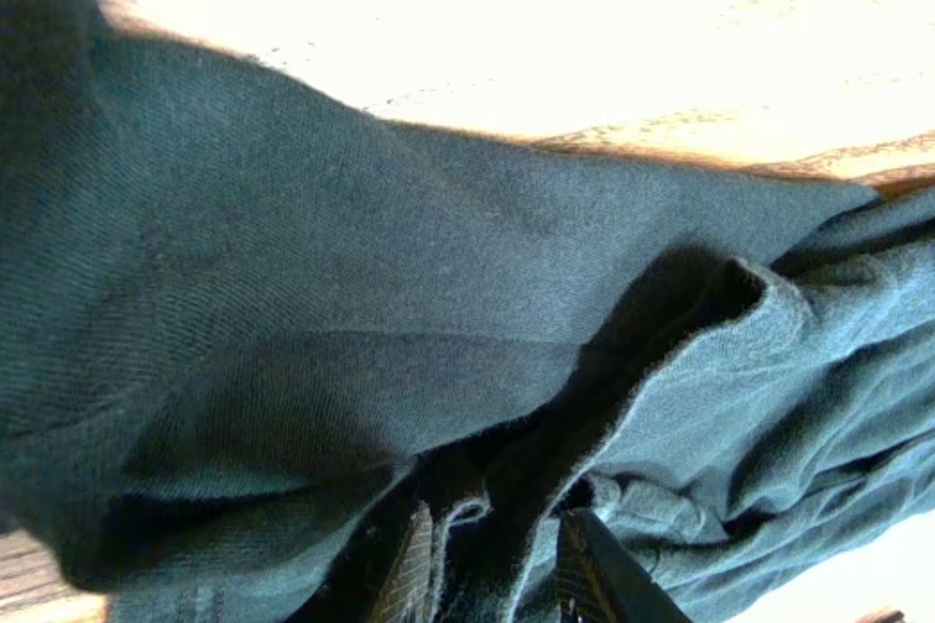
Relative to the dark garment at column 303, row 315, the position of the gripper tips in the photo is lower.
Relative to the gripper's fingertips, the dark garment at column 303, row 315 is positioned 3.3 cm to the left, 2.9 cm up and 1.9 cm forward.
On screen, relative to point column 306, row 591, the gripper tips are higher.
